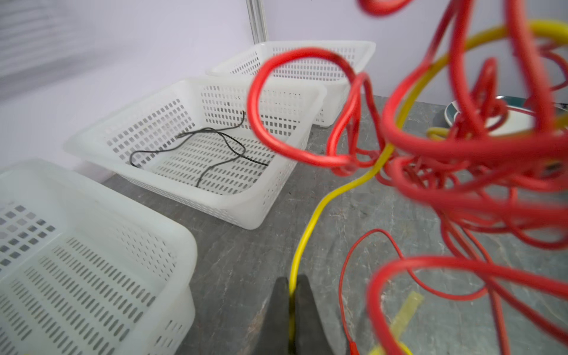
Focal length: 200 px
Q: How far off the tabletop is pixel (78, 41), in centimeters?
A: Around 19.4 centimetres.
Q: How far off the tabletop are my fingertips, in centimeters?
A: Around 13.5 centimetres.
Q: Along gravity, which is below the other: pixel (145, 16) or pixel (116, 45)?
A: Pixel (116, 45).
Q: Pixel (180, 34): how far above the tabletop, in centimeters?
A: Around 16.3 centimetres.
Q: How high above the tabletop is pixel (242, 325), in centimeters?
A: Around 0.0 centimetres.
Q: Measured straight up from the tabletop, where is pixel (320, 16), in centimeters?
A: Around 14.4 centimetres.
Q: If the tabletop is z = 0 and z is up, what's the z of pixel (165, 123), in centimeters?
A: Around 5.1 centimetres.
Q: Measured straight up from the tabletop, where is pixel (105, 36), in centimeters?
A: Around 19.1 centimetres.
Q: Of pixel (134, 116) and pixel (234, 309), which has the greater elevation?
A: Pixel (134, 116).
